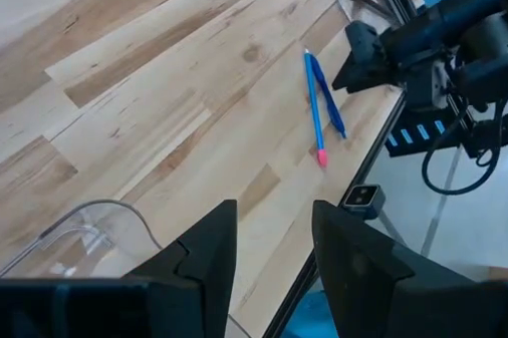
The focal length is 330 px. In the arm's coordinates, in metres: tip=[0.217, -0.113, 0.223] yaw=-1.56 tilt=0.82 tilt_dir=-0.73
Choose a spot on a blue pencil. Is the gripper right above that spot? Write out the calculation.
Blue pencil: at (322, 157)
Spot straight below the gripper: (108, 227)
Offset right in the picture ~ 0.286 m
Offset up in the picture ~ 0.104 m
Picture right, in the arm's axes = (cos(yaw), sin(yaw)) = (cos(-1.56), sin(-1.56)) = (0.011, -1.000)
Picture up, in the arm's axes = (-sin(yaw), cos(yaw)) = (1.000, 0.011)
Move = offset right * picture right + offset up * picture up = 0.286 * (0.011, -1.000) + 0.104 * (1.000, 0.011) = (0.107, -0.285) m
New position = tip + move = (0.217, -0.113) + (0.107, -0.285) = (0.324, -0.398) m
Length of the move = sqrt(0.107**2 + (-0.285)**2) = 0.304 m
Lined up (within 0.02 m)? 0.304 >= 0.02, so no
